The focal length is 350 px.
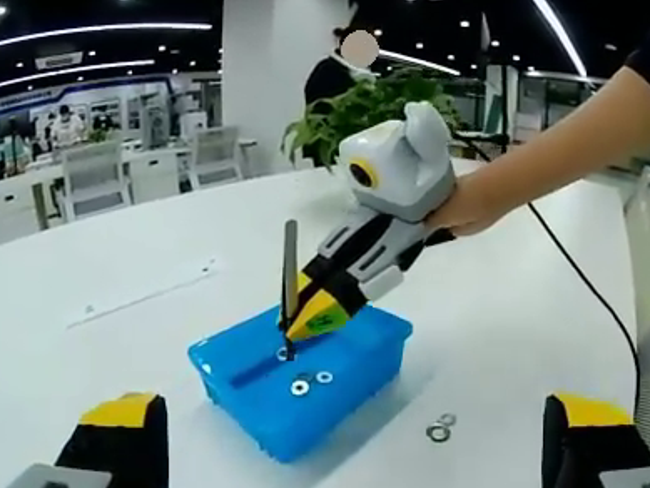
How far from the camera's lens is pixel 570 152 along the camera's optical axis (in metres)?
0.23

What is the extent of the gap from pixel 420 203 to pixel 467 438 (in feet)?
0.63

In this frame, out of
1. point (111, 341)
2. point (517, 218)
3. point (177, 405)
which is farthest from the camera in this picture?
point (517, 218)

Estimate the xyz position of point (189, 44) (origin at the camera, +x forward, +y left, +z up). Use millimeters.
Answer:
(4780, 2267, 3219)

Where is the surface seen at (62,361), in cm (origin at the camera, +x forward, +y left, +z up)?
(30.8, 30.8, -13.5)

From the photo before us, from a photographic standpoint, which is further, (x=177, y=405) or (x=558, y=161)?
(x=177, y=405)

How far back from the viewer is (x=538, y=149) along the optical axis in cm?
25.1

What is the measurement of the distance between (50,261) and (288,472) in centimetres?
66.4

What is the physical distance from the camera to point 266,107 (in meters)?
3.17

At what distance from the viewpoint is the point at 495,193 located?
268mm

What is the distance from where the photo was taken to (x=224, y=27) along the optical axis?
3378 mm

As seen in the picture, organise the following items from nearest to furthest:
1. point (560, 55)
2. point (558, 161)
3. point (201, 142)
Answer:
point (558, 161), point (201, 142), point (560, 55)

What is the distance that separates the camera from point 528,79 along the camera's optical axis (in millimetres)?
4665

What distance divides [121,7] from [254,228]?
4839 millimetres

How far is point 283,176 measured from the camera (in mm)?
1291

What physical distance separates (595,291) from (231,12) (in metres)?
4.19

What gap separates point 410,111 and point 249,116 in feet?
11.30

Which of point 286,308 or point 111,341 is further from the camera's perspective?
point 111,341

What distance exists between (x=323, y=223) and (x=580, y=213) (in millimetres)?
763

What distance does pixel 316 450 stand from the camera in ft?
0.78

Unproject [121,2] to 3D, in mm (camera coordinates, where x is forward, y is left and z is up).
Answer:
(3211, 2741, 3102)

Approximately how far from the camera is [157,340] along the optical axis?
0.37m
